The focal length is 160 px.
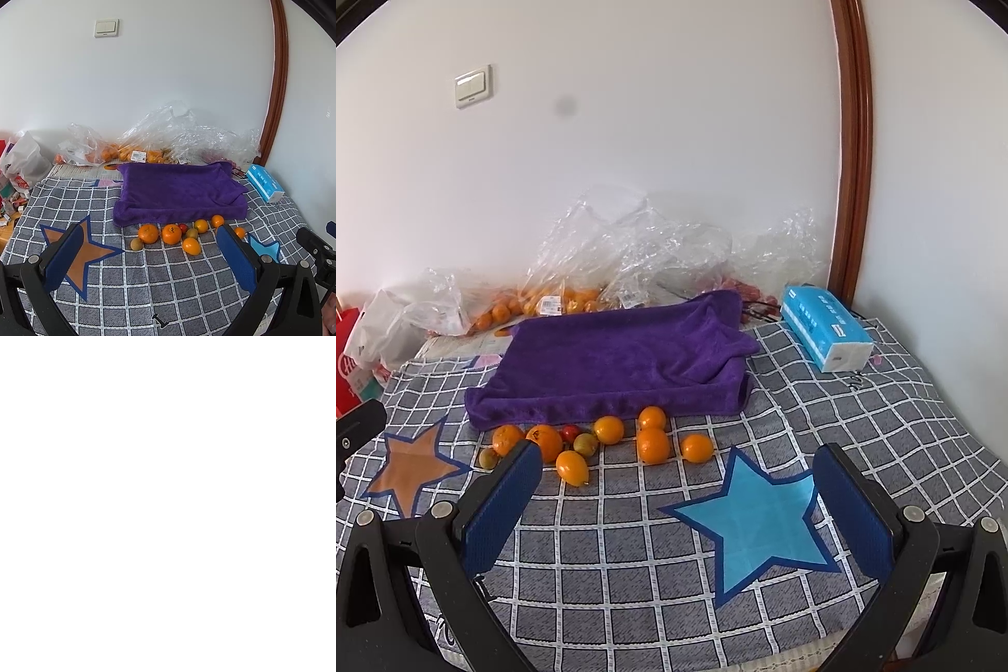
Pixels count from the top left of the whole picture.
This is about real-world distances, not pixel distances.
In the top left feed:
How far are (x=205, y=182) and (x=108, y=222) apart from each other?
336 mm

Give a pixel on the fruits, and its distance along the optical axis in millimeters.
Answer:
(179, 235), 299 millimeters

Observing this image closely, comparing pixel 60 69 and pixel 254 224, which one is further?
pixel 60 69

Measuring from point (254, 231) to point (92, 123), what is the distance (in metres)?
0.670

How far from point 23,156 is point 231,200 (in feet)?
2.384

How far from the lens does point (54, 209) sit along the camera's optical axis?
0.313 m

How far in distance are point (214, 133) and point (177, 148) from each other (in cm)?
15.0

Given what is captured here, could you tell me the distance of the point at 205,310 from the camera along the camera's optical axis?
0.605ft

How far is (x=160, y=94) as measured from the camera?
56.8 centimetres

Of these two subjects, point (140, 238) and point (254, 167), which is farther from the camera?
point (254, 167)

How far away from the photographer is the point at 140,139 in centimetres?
56.7

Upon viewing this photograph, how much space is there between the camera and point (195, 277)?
237 mm

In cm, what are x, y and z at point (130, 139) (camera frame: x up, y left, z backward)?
(10.4, 13.4, -56.0)

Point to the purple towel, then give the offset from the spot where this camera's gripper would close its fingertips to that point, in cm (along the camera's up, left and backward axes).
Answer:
(179, 191), offset (-2.4, -4.8, -33.3)

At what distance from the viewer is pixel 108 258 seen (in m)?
0.245

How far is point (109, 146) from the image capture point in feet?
1.895

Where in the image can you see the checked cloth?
(153,284)

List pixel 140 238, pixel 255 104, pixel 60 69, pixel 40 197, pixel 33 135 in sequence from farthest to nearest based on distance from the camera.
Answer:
1. pixel 255 104
2. pixel 33 135
3. pixel 60 69
4. pixel 40 197
5. pixel 140 238

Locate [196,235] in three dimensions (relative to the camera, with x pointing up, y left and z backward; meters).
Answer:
(-0.144, -0.063, -0.316)

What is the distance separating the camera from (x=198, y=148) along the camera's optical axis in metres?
0.558
